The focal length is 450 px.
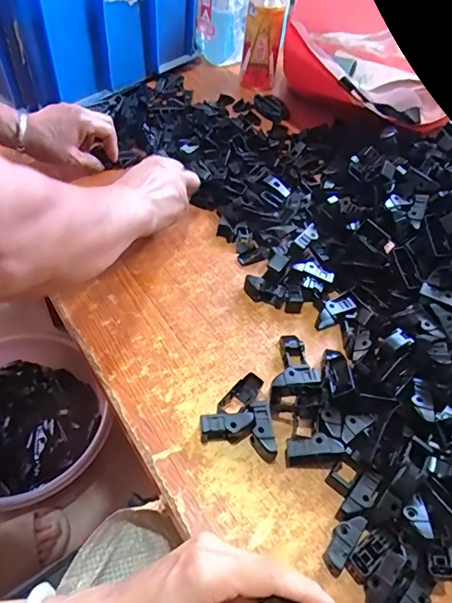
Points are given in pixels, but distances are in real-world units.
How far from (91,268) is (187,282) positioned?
0.657 ft

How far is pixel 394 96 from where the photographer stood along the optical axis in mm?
680

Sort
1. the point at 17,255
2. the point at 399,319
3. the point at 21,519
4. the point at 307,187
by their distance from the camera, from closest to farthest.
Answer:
1. the point at 17,255
2. the point at 399,319
3. the point at 307,187
4. the point at 21,519

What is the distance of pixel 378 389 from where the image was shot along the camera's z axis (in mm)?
418

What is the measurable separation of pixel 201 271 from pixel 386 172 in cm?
26.3

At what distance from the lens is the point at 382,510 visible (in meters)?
0.363

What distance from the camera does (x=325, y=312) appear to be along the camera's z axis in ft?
1.623

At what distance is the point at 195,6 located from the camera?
2.529ft

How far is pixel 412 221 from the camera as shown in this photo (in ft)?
1.694

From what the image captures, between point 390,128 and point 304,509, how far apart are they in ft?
1.653

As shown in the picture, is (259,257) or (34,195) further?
(259,257)

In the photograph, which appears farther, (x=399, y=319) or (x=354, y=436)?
(x=399, y=319)

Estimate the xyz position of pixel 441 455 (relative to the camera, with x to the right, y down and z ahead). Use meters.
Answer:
(0.187, 0.134, 0.388)

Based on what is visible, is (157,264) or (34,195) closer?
(34,195)

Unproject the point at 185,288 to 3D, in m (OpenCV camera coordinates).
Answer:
(-0.047, -0.016, 0.520)

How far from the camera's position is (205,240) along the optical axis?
57.1 cm

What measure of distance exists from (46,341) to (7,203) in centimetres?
83.3

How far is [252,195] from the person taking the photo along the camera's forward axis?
597mm

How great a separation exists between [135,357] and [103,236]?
162 millimetres

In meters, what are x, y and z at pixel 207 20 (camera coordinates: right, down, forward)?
(-0.034, -0.518, 0.811)

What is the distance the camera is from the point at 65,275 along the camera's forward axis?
0.301 m

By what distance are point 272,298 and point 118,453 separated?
582mm

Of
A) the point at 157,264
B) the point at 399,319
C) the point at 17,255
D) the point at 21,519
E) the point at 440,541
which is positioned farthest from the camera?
the point at 21,519
